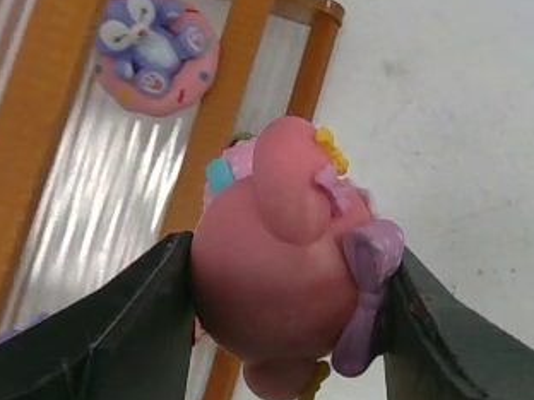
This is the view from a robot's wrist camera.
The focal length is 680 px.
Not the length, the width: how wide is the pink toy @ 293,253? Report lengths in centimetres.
4.3 cm.
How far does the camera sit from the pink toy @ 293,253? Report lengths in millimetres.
127 mm.
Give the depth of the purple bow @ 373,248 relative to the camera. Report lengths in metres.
0.126 m.
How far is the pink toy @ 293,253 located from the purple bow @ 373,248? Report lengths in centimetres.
1.5 cm.
